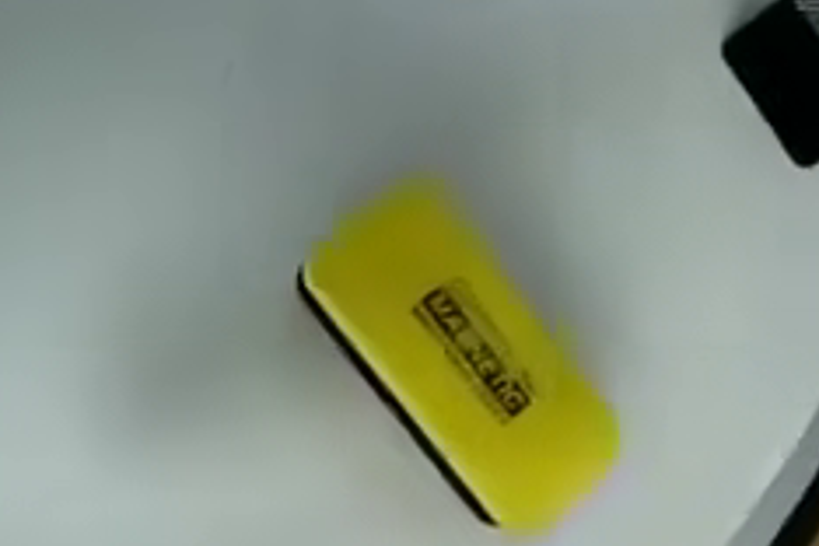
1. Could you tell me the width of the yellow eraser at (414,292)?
~5.2 centimeters
